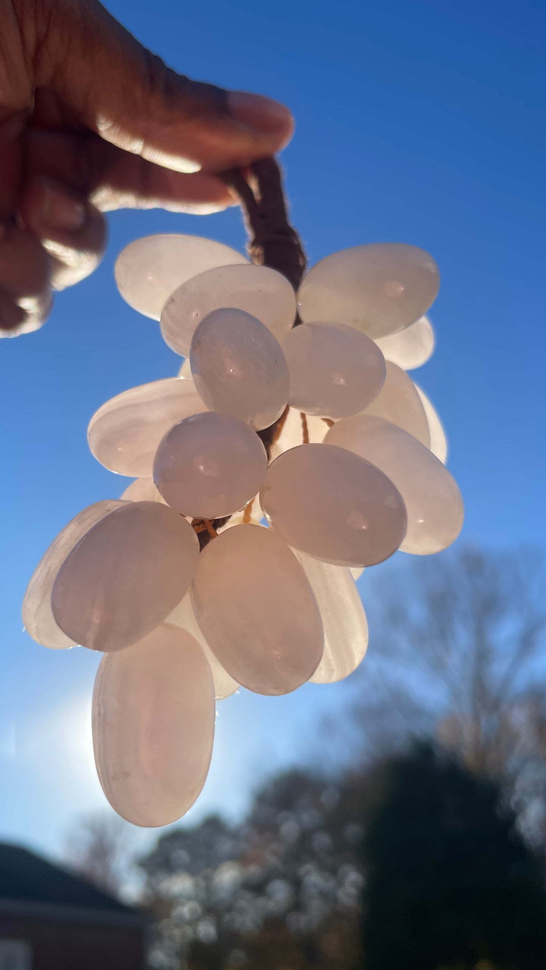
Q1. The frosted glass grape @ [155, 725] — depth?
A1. 0.118 meters

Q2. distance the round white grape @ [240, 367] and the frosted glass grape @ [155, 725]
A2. 0.062 meters

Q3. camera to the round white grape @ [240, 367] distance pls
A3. 0.114 meters

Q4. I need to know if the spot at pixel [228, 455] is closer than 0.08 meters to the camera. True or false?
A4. false

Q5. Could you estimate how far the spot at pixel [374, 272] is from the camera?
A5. 0.144 meters

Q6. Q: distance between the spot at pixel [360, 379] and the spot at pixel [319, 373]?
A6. 0.008 meters

